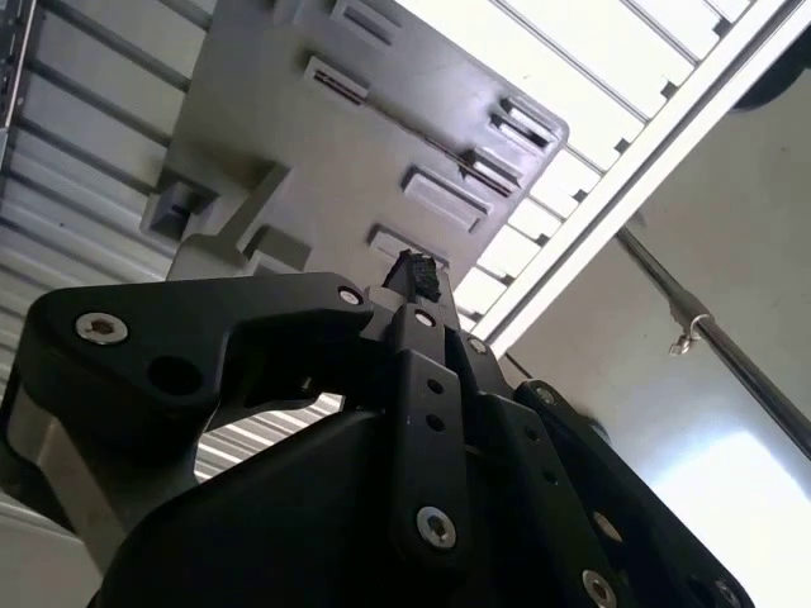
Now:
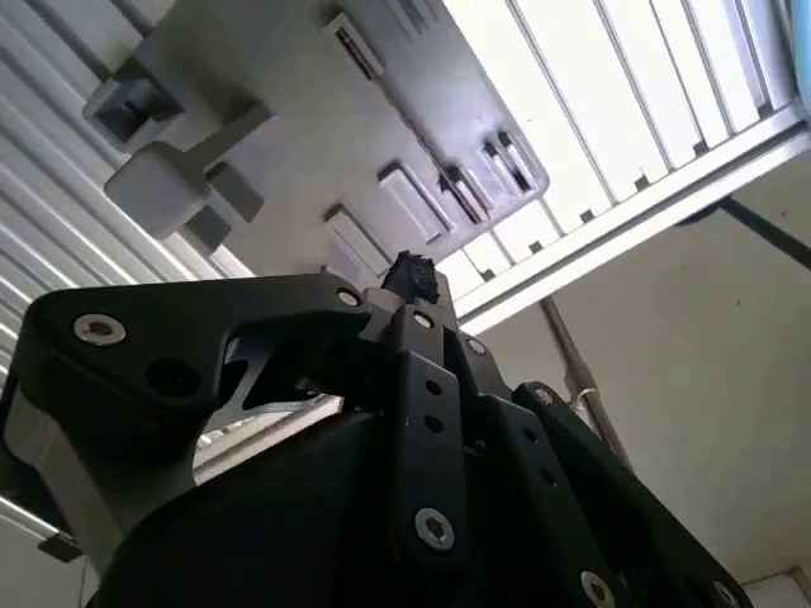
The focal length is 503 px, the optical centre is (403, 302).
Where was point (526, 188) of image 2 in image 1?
[544, 143]
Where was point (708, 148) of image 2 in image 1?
[731, 24]
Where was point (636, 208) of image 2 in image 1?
[673, 117]
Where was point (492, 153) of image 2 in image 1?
[498, 124]
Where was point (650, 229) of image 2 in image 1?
[697, 133]
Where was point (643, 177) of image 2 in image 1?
[668, 84]
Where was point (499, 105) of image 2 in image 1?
[491, 75]
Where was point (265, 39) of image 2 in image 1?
[260, 107]
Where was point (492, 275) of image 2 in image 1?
[546, 239]
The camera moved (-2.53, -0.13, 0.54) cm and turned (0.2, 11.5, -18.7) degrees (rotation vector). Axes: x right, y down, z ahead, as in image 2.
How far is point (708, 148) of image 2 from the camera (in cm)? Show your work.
In image 1: (731, 24)
Lens distortion: small
With the camera's turn undone = (731, 24) rotated by (-0.2, -11.5, 18.7) degrees = (664, 148)
Disparity in x = 664 − 708 = -44 px
Pixels from centre = 664 − 403 = 261 px
Depth = (focal length × move right − pixels from centre × move ahead) ÷ disparity = (503 × (-2.53) − 261 × 0.54) ÷ (-44) = (-1272.59 − 140.94) ÷ (-44) = -1413.53 ÷ (-44) = 32.1 cm
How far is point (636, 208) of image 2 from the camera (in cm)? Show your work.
In image 1: (673, 117)
Lens distortion: small
With the camera's turn undone = (673, 117) rotated by (-0.2, -11.5, 18.7) degrees = (595, 208)
Disparity in x = 595 − 636 = -41 px
Pixels from centre = 595 − 403 = 192 px
Depth = (focal length × move right − pixels from centre × move ahead) ÷ disparity = (503 × (-2.53) − 192 × 0.54) ÷ (-41) = (-1272.59 − 103.68) ÷ (-41) = -1376.27 ÷ (-41) = 33.6 cm
